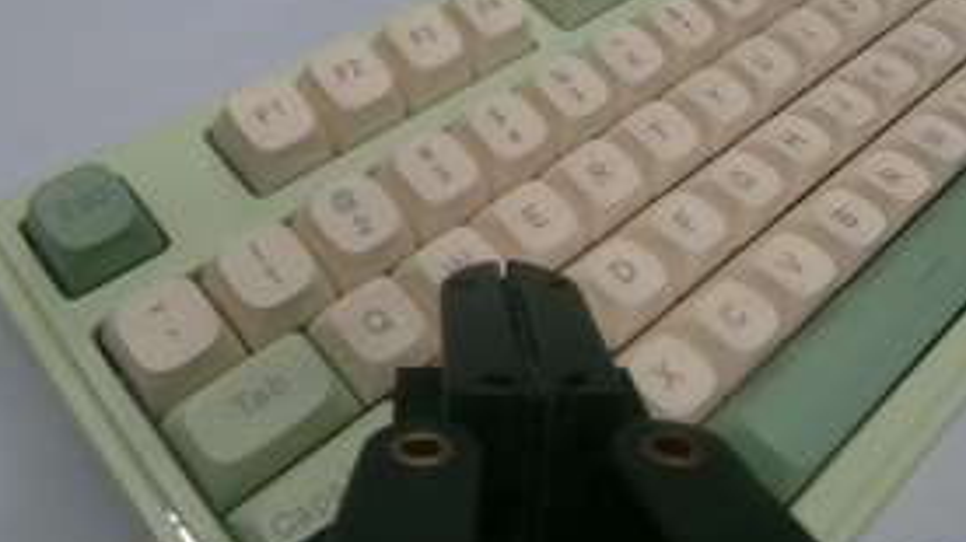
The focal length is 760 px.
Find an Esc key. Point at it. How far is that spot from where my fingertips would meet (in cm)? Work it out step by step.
Where the fingertips would meet: at (488, 334), depth ≈ 11.4 cm
Esc key: at (92, 225), depth ≈ 12.8 cm
Ahead = object depth - fingertip depth = 12.8 - 11.4 = 1.4 cm
Right of the fingertips ≈ -6.5 cm
Down from the fingertips ≈ -1.7 cm
Straight-line distance = √(ahead² + right² + down²) = √(1.4² + (-6.5)² + (-1.7)²) = 6.9 cm
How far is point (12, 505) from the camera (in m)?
0.14
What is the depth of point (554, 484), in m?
0.08
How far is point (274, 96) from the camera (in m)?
0.15
